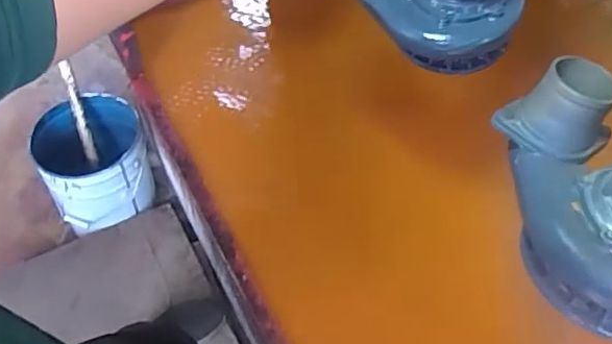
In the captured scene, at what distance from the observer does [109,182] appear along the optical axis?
58.25 inches

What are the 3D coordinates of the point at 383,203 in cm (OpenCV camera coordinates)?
(16.7, 6.9, 129.3)

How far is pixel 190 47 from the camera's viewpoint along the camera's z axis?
1.465 meters

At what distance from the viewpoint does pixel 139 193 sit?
1.616 m

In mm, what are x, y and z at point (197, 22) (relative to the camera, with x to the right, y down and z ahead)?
(-282, -389, 1499)

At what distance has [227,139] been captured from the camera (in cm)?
135.9

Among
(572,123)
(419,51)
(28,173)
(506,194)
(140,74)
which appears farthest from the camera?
(28,173)

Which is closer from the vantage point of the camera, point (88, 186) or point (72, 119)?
point (88, 186)

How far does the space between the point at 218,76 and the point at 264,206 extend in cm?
36.4

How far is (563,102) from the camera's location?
1.929 ft

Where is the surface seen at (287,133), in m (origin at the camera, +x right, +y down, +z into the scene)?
(-0.044, -0.088, 1.352)

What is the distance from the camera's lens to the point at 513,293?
3.961ft

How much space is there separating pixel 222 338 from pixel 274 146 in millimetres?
498

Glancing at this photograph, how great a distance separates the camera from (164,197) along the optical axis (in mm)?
1809

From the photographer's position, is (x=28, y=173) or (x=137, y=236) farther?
(x=28, y=173)

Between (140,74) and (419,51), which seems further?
(140,74)

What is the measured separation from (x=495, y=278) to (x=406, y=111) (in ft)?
1.304

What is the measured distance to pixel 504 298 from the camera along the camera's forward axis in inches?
47.63

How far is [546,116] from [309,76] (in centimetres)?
82.7

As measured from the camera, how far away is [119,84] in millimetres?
2051

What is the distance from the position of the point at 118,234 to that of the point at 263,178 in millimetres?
536

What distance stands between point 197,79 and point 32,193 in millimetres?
764

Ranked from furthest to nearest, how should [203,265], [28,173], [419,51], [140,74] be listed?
[28,173], [203,265], [140,74], [419,51]
